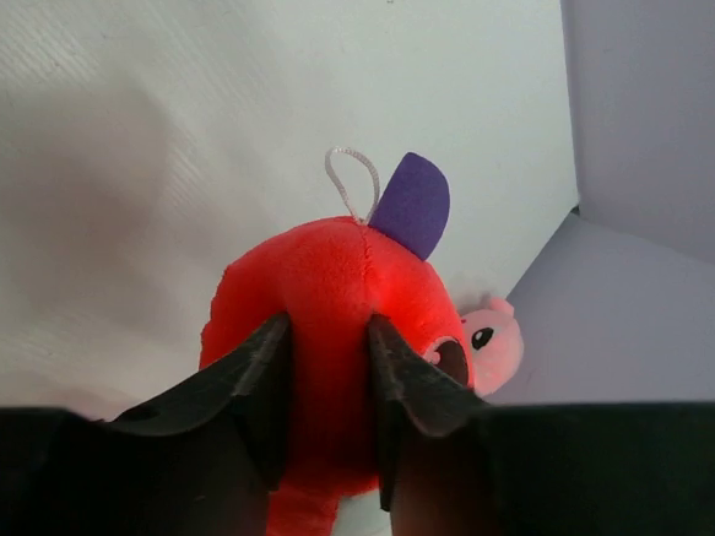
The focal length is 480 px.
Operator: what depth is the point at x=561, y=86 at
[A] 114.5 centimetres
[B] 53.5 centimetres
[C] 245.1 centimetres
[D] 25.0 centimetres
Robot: [B]
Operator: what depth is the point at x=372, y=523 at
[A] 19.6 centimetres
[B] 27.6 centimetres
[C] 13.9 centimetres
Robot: [C]
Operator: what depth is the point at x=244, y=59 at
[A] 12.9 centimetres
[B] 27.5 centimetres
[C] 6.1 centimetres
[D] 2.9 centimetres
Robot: [B]
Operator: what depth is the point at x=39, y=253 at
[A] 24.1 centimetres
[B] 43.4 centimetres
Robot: [A]
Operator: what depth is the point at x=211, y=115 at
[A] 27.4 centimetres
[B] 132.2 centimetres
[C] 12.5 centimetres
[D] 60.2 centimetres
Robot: [A]
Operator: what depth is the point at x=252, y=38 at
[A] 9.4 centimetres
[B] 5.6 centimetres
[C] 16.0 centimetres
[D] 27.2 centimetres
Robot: [D]
